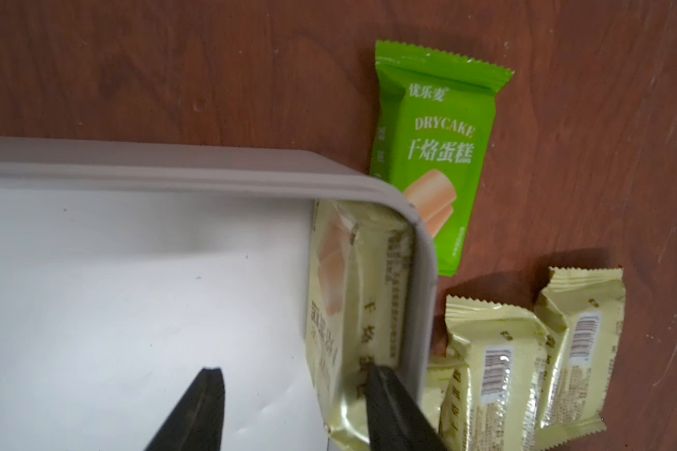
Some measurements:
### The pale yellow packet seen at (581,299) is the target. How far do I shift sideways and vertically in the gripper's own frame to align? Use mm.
137 mm to the right, 32 mm down

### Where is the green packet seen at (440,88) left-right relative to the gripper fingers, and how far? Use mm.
50 mm to the right

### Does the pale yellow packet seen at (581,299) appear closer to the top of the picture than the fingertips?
yes

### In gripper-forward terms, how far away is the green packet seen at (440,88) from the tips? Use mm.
69 mm

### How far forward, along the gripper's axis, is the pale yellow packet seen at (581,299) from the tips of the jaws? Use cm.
7.1 cm

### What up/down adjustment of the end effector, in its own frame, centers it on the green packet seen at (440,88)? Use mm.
63 mm up

